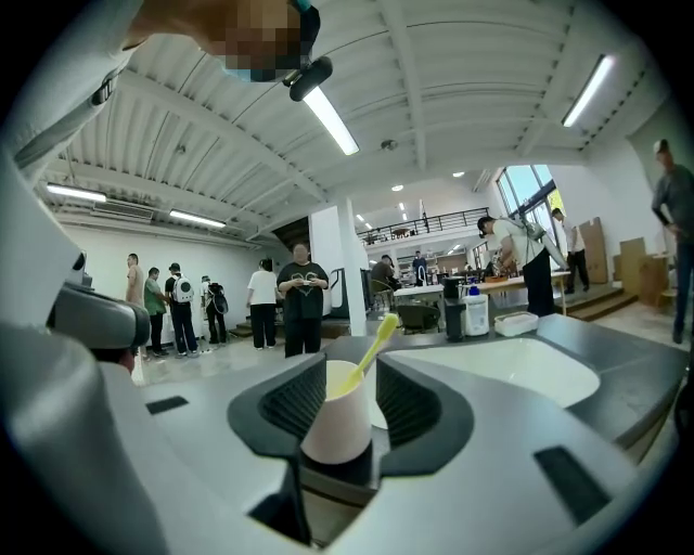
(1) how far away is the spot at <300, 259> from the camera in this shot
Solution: approximately 155.5 centimeters
